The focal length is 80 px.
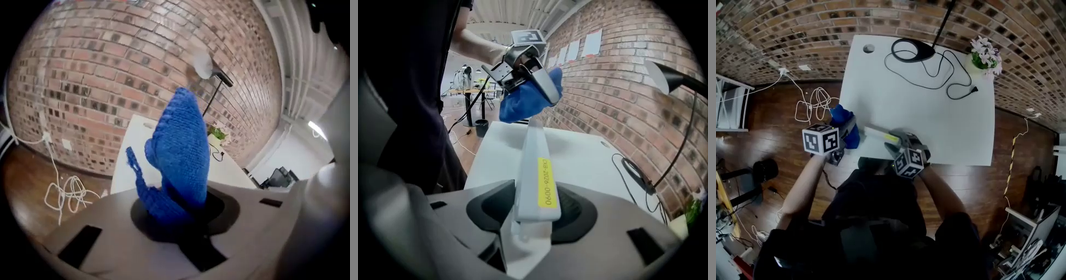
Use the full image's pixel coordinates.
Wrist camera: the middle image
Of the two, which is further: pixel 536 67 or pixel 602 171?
pixel 602 171

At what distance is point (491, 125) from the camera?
0.24 m

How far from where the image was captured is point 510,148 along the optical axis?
0.582 ft

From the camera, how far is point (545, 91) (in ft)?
0.49

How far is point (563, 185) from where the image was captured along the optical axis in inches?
3.36

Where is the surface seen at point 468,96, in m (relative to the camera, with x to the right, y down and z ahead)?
(-1.181, -0.778, 1.209)

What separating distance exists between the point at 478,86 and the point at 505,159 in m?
1.65

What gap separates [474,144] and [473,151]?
0.525 feet

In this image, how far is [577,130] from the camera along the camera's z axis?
0.63 m

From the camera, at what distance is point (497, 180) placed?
110 mm

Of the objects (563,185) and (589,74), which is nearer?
(563,185)

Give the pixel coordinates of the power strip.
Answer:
[536, 158]

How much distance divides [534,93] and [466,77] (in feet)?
4.92

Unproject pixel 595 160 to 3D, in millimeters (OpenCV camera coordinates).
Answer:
(192, 67, 209)

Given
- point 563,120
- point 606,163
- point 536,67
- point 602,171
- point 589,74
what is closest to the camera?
point 536,67

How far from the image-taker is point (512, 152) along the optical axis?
16.7cm

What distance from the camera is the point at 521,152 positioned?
0.571 ft

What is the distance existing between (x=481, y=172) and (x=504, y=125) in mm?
175
